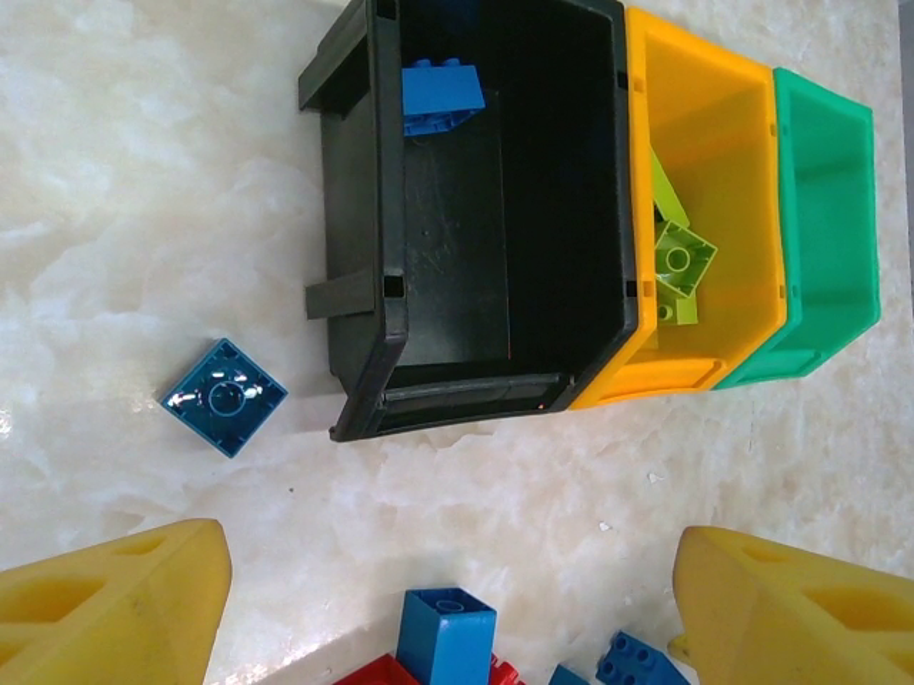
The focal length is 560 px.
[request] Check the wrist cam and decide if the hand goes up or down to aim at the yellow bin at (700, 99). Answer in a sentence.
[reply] Shift up, then it points at the yellow bin at (700, 99).
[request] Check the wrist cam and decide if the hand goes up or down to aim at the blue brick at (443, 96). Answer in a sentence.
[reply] Shift up, then it points at the blue brick at (443, 96).
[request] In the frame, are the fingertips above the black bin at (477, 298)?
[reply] No.
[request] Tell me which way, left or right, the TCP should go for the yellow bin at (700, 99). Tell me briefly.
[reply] Right for the yellow bin at (700, 99).
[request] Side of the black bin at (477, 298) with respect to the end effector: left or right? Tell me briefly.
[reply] Right.
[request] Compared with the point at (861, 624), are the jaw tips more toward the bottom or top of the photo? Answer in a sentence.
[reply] The jaw tips are nearer the top of the photo than the point at (861, 624).
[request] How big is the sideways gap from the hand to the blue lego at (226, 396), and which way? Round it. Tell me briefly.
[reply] From here, 3 inches left.
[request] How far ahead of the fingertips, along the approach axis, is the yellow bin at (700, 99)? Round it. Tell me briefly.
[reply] I'd say 10 inches.
